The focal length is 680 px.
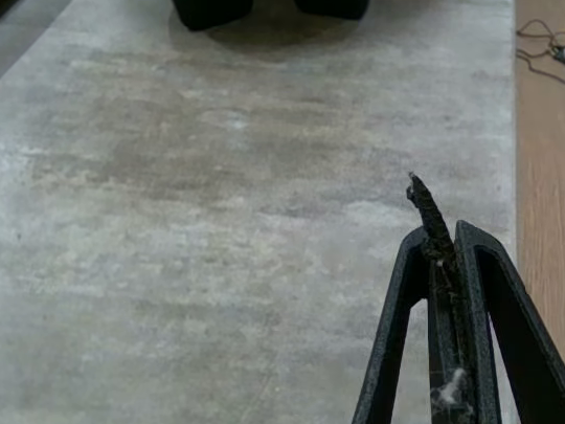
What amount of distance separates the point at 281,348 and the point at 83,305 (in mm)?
414

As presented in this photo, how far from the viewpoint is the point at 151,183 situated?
5.469 feet

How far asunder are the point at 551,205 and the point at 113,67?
1.283 m

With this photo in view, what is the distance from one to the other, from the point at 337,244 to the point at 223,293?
262 millimetres

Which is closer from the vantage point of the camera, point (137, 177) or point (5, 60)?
point (137, 177)

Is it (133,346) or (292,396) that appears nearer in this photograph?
(292,396)

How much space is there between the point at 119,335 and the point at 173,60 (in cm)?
99.1

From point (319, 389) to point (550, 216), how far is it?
677mm

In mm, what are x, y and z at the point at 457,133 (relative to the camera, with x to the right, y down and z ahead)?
(448, -199, 1718)

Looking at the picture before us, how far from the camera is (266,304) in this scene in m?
1.357

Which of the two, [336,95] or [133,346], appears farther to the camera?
[336,95]

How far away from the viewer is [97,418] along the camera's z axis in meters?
1.208

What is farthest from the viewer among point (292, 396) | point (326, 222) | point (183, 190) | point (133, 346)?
point (183, 190)

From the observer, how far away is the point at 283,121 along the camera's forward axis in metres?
1.813

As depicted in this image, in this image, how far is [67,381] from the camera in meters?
1.272

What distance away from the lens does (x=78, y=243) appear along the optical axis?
1541mm

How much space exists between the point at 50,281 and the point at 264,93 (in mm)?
766

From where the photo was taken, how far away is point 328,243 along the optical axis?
57.67 inches

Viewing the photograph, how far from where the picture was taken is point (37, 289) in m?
1.452

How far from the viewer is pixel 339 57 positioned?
2024mm

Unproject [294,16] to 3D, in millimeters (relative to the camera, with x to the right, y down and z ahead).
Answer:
(49, -609, 2232)

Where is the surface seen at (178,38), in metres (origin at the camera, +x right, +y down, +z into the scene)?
(-0.298, -0.512, 2.174)

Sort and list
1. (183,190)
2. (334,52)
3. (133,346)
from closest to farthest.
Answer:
(133,346), (183,190), (334,52)
